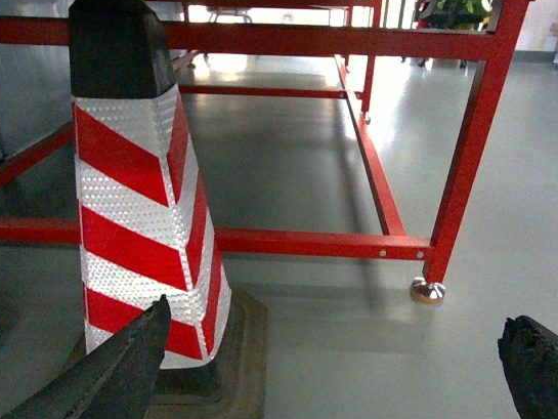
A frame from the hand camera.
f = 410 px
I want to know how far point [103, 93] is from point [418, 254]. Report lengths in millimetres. approx. 682 mm
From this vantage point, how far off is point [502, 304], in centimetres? approx. 92.5 cm
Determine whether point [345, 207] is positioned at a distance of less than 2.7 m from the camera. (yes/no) yes
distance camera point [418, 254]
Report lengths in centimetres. approx. 87.9 cm
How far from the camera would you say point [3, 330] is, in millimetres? approx. 835 mm
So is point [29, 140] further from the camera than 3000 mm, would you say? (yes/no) no
